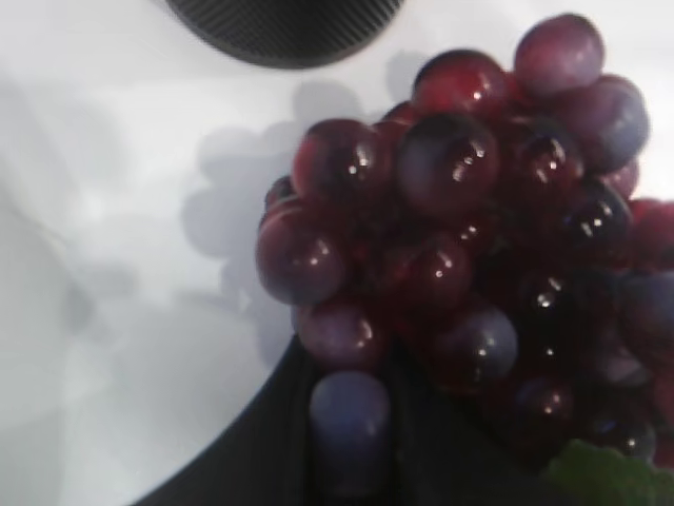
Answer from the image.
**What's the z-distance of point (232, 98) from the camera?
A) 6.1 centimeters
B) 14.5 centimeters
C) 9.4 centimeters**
B)

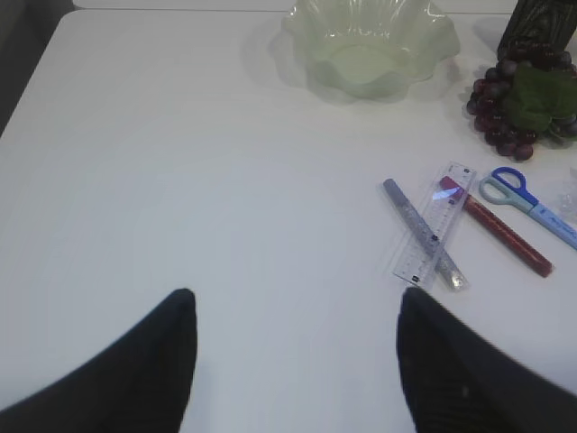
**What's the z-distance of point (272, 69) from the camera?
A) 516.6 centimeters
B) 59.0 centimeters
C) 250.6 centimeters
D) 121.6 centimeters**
B)

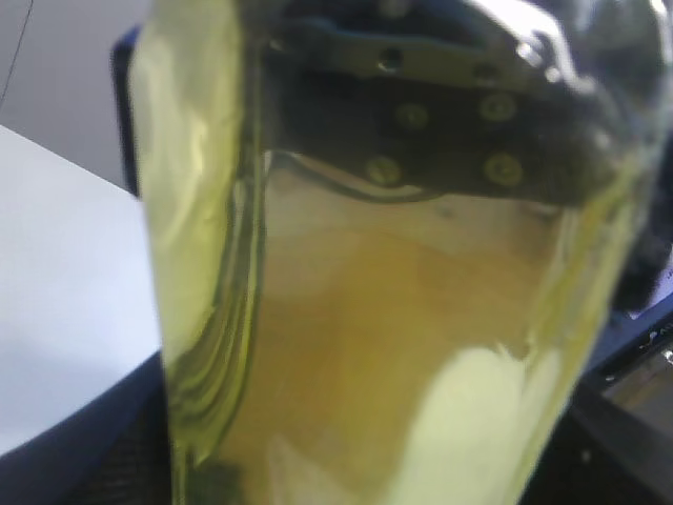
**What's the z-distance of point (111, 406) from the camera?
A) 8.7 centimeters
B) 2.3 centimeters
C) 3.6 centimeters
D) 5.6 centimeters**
A)

